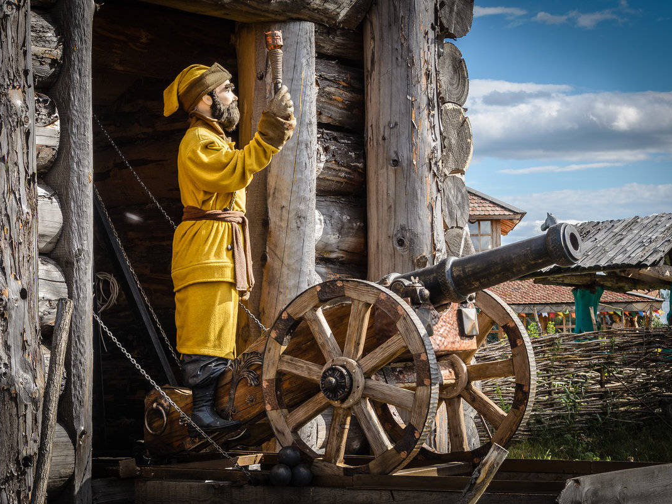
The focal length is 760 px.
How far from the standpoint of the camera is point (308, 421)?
3.54 metres

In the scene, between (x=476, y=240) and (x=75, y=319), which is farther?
(x=476, y=240)

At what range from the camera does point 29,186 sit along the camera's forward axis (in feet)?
10.9

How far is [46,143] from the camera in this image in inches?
143

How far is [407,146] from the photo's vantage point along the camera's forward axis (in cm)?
487

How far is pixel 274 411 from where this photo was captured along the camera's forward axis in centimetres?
356

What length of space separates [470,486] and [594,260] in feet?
30.0

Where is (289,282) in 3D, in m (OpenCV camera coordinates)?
(-0.28, 0.18, 4.54)

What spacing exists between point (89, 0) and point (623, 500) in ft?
11.0

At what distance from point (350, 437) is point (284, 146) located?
187cm

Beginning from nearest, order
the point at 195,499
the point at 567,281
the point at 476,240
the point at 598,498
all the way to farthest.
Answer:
the point at 598,498 < the point at 195,499 < the point at 567,281 < the point at 476,240

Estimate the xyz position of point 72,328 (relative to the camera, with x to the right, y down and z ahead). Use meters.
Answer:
(-1.24, 0.36, 3.60)

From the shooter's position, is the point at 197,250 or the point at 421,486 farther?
the point at 197,250

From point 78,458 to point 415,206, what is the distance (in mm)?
2466

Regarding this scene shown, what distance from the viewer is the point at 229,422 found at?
3779mm

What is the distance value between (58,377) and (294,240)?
1710 millimetres

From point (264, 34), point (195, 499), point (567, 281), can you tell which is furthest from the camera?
point (567, 281)

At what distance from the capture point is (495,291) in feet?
75.8

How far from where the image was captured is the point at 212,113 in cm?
410

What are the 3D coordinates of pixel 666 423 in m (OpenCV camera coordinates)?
(3.34, 1.74, 7.74)

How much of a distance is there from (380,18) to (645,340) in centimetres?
518

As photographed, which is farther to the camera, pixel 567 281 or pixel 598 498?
pixel 567 281

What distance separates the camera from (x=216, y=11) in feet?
14.8
